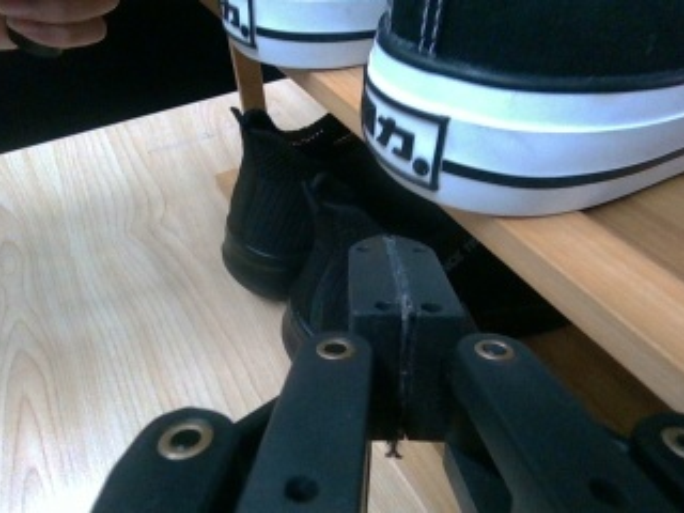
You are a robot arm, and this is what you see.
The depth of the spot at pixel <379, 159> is 0.121 meters.
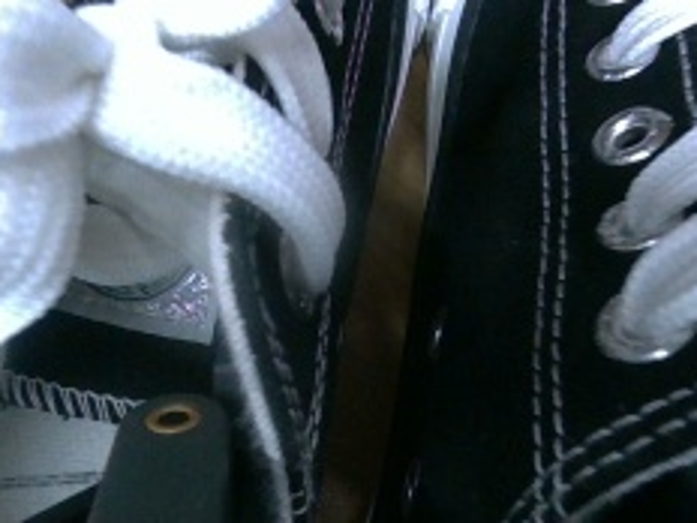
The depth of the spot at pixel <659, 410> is 0.067 meters.
